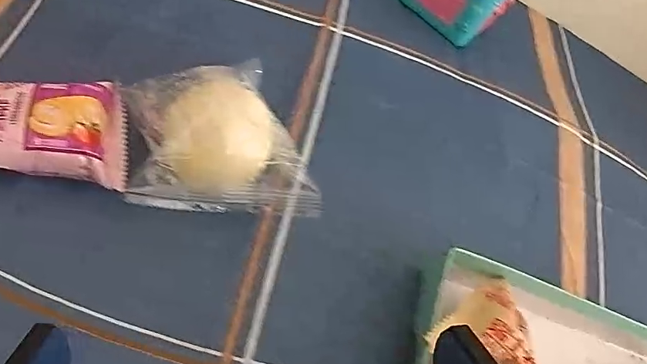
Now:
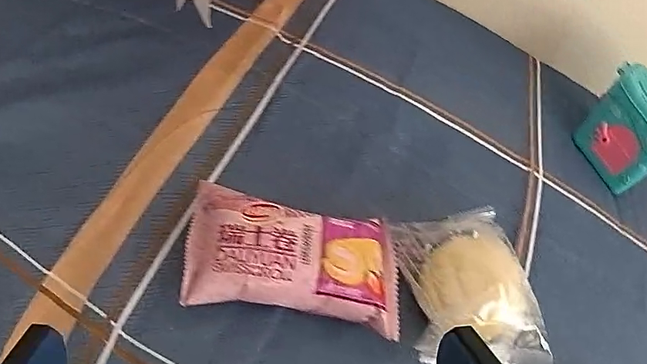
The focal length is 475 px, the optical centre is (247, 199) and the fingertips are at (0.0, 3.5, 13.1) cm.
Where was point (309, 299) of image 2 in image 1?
[22, 156]
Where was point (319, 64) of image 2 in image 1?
out of view
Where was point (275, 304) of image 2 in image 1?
out of view
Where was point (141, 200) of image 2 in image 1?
out of view
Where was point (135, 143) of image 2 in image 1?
out of view
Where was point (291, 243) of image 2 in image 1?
[3, 109]
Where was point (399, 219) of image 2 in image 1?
[134, 80]
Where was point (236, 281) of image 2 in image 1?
out of view
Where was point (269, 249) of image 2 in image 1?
out of view
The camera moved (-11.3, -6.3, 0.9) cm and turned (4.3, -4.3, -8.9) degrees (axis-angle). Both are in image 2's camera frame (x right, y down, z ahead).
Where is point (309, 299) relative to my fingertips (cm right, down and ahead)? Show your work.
In image 1: (22, 156)
Lens distortion: too large to triangulate
Depth ≈ 20.1 cm
Right of the camera = (x - centre x) · depth / focal length = (309 - 247) · 20.1 / 475 = 2.6 cm
Down from the camera = (y - centre y) · depth / focal length = (299 - 199) · 20.1 / 475 = 4.2 cm
Offset = (right, down, depth) - fingertips = (2.6, 4.2, 20.1) - (0.0, 3.5, 13.1) = (2.6, 0.7, 7.0) cm
Between the fingers? no
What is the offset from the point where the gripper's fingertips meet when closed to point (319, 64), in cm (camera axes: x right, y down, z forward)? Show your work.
In image 1: out of view, so can't triangulate
Depth ≈ 31.0 cm
Right of the camera ≈ 4.9 cm
Down from the camera ≈ -9.2 cm
Offset = (right, down, depth) - fingertips = (4.9, -9.2, 31.0) - (0.0, 3.5, 13.1) = (4.9, -12.7, 17.9) cm
Between the fingers? no
